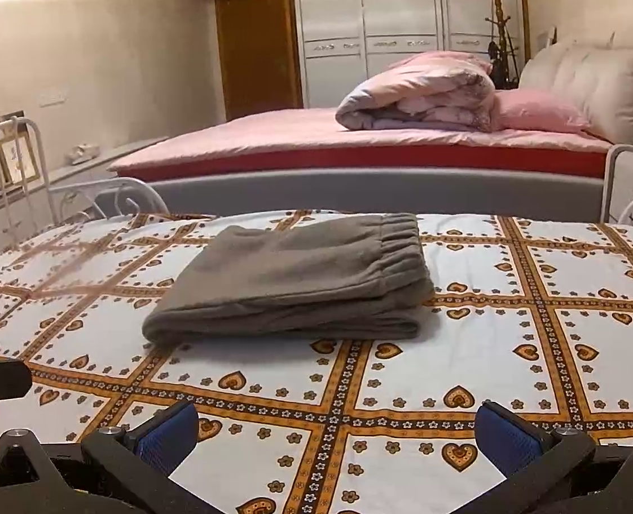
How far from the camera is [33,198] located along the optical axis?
2.07m

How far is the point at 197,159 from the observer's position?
1.50 metres

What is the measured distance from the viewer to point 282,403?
33.7 centimetres

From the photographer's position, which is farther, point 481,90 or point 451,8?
point 451,8

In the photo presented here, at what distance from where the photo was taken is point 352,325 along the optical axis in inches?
16.60

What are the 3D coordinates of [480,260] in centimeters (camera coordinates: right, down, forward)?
(22.8, 0.2, 55.9)

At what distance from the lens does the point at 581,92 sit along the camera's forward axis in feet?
4.51

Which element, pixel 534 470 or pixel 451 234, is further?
pixel 451 234

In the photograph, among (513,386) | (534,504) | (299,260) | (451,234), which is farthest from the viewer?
(451,234)

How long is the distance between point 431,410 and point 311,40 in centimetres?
416.6

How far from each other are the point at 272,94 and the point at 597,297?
4288 mm

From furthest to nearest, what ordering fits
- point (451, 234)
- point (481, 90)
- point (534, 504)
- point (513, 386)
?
point (481, 90) > point (451, 234) > point (513, 386) > point (534, 504)

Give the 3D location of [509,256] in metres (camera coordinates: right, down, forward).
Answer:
(0.277, -0.006, 0.565)

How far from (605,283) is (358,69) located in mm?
3780

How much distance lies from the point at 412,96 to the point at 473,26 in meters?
2.70

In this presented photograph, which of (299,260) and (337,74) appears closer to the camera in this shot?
(299,260)

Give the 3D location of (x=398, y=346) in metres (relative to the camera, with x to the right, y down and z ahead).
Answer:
(0.079, 0.086, 0.396)

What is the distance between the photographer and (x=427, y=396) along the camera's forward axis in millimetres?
327

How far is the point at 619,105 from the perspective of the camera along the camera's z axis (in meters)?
1.09

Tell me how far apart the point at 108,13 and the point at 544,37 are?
3534 mm

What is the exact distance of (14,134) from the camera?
214.4cm

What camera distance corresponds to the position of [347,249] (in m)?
0.48

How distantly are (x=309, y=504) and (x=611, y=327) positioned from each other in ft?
1.21
